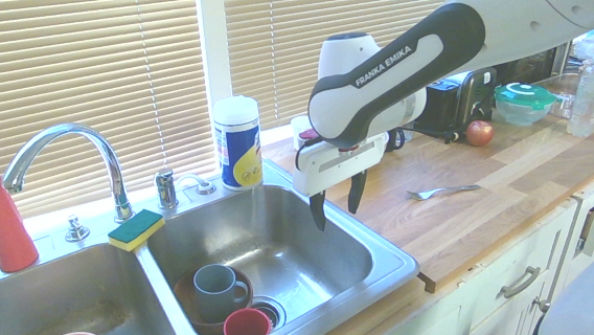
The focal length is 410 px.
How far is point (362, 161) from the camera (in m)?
0.751
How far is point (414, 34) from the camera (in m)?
0.441
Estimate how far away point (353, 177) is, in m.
0.783
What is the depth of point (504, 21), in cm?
39.5
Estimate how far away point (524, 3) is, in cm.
38.2
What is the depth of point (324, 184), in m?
0.711
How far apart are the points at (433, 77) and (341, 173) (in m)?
0.319
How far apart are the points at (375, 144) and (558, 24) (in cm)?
40.5
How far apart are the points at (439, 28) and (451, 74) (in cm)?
5.4
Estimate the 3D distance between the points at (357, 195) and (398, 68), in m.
0.383
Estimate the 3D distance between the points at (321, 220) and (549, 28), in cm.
47.5
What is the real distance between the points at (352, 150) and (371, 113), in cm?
21.0
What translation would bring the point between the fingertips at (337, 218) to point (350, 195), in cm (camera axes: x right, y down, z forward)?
2.9, -4.2, 1.1
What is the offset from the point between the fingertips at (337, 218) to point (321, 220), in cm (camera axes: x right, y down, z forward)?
-3.7, -0.6, -4.4
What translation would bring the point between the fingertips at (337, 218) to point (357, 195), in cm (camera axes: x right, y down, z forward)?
3.7, -4.5, -0.4
